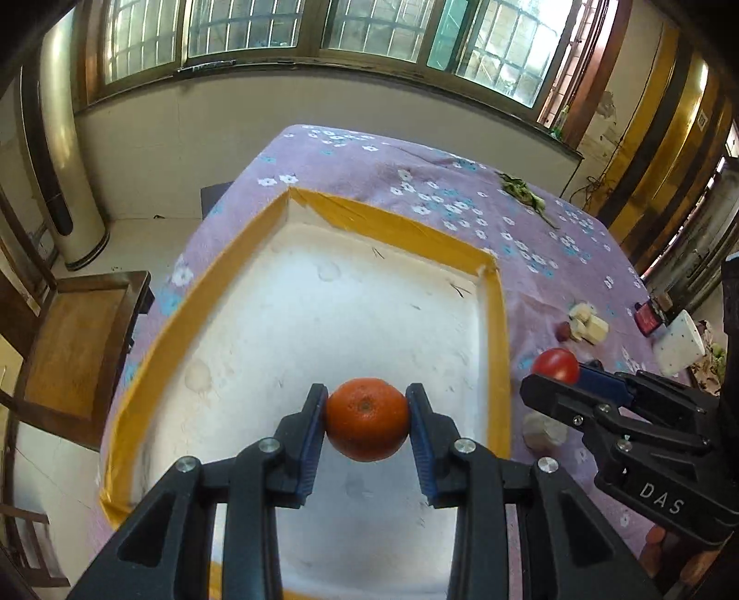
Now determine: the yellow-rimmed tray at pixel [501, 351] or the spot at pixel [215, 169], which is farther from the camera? the spot at pixel [215, 169]
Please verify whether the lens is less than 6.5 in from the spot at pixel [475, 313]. no
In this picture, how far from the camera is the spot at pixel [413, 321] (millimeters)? around 245 mm
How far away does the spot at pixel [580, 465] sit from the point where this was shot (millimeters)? around 187 mm
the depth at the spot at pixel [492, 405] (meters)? around 0.193 m
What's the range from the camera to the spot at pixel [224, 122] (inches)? around 36.4 in
